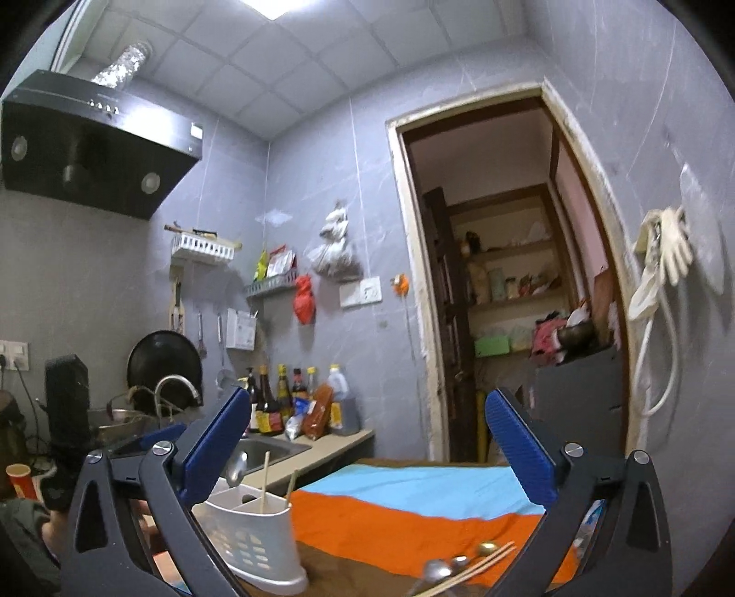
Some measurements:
Compute the depth of the spot at (481, 337) in camera coordinates. I need it in m. No need to be exact. Return JSON.
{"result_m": 1.9}
Relative to the camera, is the spot at (493, 245) farther off than the spot at (244, 293)? Return JSON.
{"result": true}
For this image, determine the depth of the spot at (240, 134). I need it in m. No need to be exact. Return JSON.
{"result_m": 1.3}
